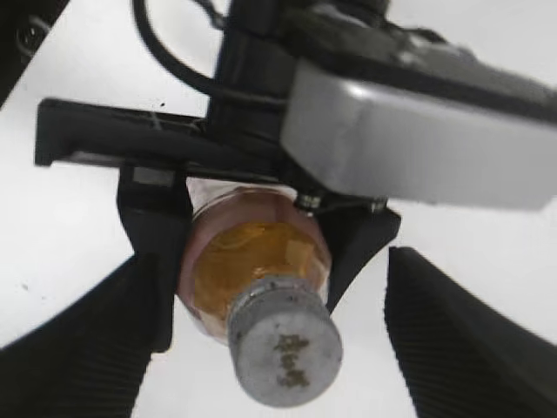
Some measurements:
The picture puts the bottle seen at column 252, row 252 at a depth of 14.4 cm.
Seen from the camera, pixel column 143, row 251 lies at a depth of 14.2 cm.
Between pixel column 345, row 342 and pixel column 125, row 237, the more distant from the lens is pixel column 345, row 342.
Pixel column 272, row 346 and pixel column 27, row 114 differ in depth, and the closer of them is pixel column 272, row 346.
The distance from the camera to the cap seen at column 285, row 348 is 11.0 cm.
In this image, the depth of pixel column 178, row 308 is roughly 33.0 cm.
